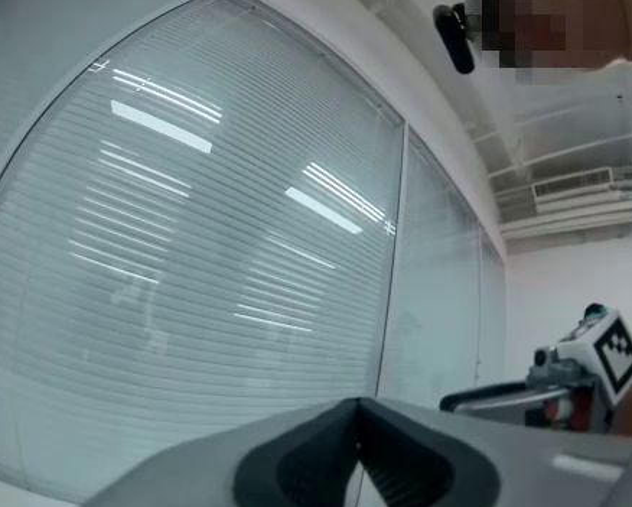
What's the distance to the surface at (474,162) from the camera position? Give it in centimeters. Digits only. 206.9
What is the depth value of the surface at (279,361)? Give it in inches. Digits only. 21.2
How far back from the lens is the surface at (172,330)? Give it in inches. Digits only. 17.0
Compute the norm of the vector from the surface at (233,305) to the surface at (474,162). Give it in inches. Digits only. 109.3
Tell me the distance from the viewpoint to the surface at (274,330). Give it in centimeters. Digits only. 55.6
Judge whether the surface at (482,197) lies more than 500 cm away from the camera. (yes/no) no
